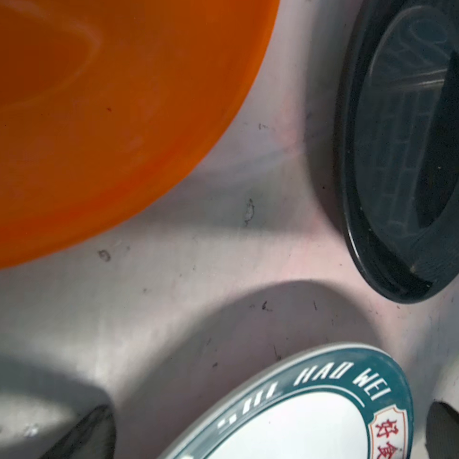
(1) To center the orange plate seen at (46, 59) on the gripper's axis, what sideways and vertical motion is required? Roughly is fine. Spell it out.
Solution: Left five centimetres, up nine centimetres
